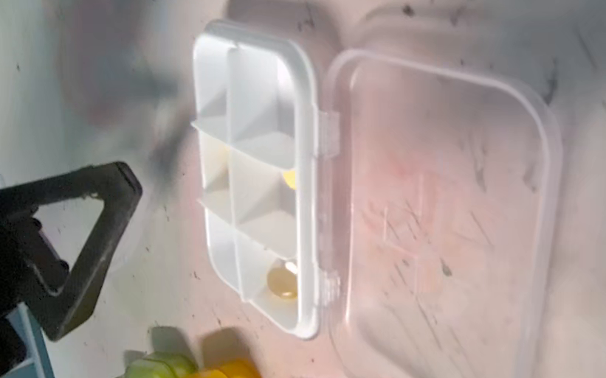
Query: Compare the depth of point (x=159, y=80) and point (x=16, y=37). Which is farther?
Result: point (x=16, y=37)
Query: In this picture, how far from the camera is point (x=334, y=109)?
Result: about 6.2 in
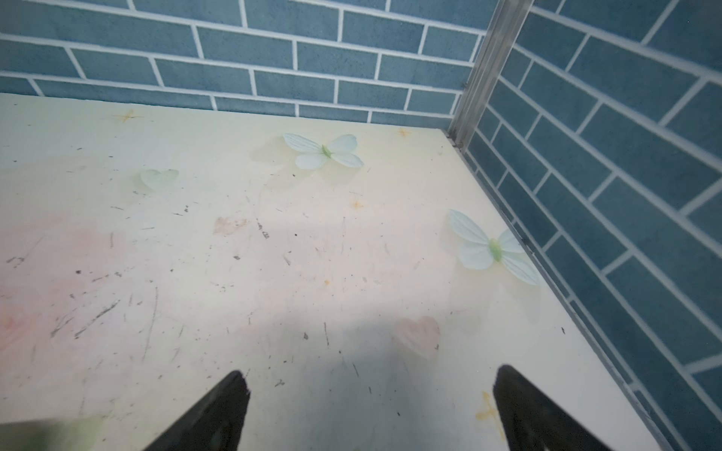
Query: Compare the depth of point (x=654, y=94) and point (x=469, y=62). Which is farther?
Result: point (x=469, y=62)
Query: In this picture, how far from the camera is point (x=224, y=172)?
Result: about 11.4 in
